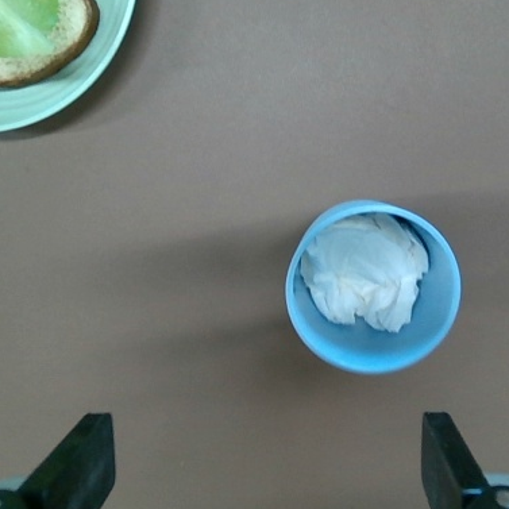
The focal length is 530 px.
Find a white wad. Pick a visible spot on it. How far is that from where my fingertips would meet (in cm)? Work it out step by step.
Where the fingertips would meet: pixel (269, 423), depth: about 16.4 cm
White wad: pixel (366, 272), depth: about 28.5 cm
Forward = object depth - fingertip depth = 28.5 - 16.4 = 12.1 cm
Right of the fingertips: about 4.5 cm
Down from the fingertips: about -3.7 cm
Straight-line distance = sqrt(forward^2 + right^2 + down^2) = sqrt(12.1^2 + 4.5^2 + (-3.7)^2) = 13.4 cm
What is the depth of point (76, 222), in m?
0.338
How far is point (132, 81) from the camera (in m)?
0.323
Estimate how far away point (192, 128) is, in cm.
32.8
